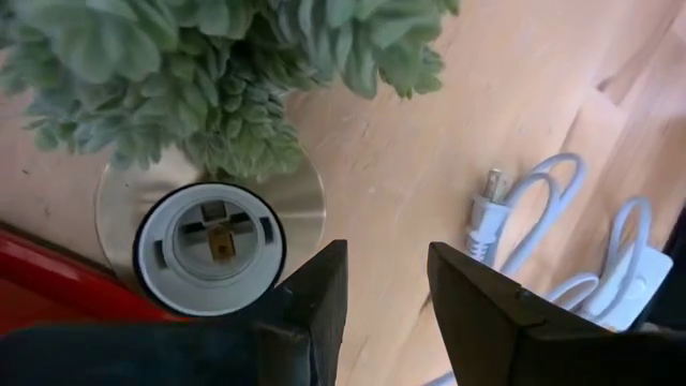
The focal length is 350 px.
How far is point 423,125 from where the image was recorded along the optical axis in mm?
193

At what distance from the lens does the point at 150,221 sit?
151 millimetres

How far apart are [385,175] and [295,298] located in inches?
5.10

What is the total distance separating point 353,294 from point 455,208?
78 mm

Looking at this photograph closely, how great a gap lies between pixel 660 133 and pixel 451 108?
183 mm

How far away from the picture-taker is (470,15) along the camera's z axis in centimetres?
19.5

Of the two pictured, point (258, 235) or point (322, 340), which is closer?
point (322, 340)

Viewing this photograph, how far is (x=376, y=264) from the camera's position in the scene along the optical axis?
0.194 metres

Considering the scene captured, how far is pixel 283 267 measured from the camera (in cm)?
17.6

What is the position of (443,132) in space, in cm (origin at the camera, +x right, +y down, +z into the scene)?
(5.6, -3.7, 19.8)

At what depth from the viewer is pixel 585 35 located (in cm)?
22.3

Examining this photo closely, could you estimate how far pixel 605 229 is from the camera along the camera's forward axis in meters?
0.249

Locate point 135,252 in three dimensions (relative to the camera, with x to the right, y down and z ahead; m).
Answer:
(-0.092, 0.024, 0.151)

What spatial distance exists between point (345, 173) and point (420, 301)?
91 mm

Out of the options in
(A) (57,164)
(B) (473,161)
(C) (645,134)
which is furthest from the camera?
(C) (645,134)

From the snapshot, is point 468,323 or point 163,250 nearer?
point 468,323

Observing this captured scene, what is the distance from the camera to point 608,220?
0.815 feet

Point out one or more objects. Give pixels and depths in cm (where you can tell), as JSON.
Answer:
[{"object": "white lamp socket", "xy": [209, 249], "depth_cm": 16.4}, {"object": "round metal disc", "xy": [302, 198], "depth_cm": 17.7}, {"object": "looped white cord", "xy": [538, 233]}]
